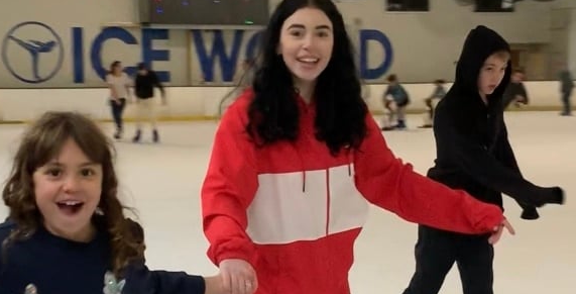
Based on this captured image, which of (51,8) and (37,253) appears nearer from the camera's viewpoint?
(37,253)

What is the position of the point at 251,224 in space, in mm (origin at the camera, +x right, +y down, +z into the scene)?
(-76, 163, 2002)

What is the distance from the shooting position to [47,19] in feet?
62.3

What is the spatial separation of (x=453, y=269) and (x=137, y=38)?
50.2ft

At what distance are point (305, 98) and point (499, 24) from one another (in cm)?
2196

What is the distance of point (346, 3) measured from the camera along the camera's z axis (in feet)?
71.2

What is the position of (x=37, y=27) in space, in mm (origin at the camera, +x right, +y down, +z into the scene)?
(-4942, -2351, 18847)

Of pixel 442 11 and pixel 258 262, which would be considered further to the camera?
pixel 442 11

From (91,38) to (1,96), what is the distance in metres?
3.28

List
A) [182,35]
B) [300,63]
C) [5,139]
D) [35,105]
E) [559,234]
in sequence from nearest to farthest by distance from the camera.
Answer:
[300,63] → [559,234] → [5,139] → [35,105] → [182,35]

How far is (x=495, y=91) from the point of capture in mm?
2810

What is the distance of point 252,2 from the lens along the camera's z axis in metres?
20.2

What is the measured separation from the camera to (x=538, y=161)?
10.2m

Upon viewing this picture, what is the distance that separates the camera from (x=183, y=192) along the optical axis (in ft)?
25.9

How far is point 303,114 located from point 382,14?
20.4m

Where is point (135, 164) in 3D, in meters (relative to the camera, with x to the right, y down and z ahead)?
(-1.60, 0.18, 9.98)

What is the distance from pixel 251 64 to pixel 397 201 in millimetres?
477

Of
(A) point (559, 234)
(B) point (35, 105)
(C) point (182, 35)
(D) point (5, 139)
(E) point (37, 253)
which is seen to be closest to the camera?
(E) point (37, 253)

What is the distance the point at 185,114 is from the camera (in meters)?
17.6

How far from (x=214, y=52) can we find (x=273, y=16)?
1839cm

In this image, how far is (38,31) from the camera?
18.9 metres

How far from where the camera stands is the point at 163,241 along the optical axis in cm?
573
